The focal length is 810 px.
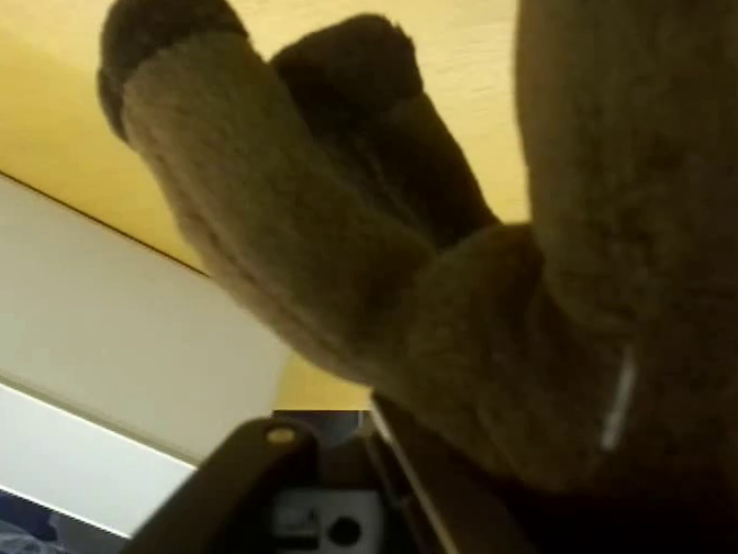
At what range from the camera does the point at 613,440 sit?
0.093 m

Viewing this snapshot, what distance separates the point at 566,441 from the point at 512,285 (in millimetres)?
20

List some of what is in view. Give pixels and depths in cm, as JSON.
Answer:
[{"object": "brown plush animal", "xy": [633, 145], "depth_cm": 8.7}]

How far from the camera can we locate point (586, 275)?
0.092m

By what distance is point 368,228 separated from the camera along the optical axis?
0.114 m

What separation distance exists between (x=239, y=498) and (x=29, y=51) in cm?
49.0

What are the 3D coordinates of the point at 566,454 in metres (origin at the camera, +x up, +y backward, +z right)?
(-0.021, -0.096, 0.023)

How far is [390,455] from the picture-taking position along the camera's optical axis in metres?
0.115

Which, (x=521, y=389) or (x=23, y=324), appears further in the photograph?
(x=23, y=324)

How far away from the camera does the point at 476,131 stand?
482 mm

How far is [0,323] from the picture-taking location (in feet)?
1.871

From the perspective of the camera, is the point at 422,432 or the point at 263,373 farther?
the point at 263,373

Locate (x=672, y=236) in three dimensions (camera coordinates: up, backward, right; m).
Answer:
(0.004, -0.088, 0.033)

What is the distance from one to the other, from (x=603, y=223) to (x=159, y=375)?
56.2 centimetres

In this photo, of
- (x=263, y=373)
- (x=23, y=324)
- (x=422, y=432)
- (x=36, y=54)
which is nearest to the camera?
(x=422, y=432)

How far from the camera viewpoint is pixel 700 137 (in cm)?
8.5

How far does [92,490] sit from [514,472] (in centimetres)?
81.5

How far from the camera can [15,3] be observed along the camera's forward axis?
486 millimetres
